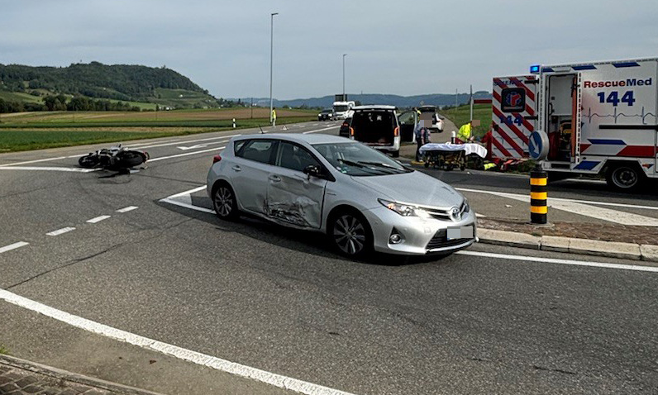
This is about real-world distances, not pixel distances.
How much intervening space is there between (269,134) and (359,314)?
196 inches

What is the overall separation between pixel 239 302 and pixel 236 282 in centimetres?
71

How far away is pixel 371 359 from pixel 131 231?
18.6 ft

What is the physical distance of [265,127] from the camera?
175 ft

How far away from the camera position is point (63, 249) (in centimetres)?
821

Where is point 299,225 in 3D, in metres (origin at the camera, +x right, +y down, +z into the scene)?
(-0.40, 0.37, 8.61)

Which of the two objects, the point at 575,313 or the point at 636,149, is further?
the point at 636,149

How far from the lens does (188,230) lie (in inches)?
374

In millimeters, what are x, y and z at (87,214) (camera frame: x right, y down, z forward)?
(-4082, 286, 10721)

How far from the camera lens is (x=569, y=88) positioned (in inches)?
595

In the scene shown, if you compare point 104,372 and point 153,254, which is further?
point 153,254

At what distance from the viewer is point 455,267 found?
296 inches

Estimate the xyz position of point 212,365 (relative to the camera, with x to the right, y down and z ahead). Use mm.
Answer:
(-849, 1229, 4649)

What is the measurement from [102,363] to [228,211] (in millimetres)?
5526

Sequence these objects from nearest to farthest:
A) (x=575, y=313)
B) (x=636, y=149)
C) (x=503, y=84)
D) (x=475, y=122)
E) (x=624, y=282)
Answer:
(x=575, y=313)
(x=624, y=282)
(x=636, y=149)
(x=503, y=84)
(x=475, y=122)

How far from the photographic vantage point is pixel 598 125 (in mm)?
14039

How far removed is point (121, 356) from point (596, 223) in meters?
7.97

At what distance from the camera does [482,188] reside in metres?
14.6

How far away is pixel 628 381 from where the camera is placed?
447 centimetres

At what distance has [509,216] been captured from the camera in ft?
35.6

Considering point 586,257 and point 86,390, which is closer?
point 86,390

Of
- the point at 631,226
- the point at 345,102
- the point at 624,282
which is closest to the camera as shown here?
the point at 624,282

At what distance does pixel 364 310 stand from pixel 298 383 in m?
1.66
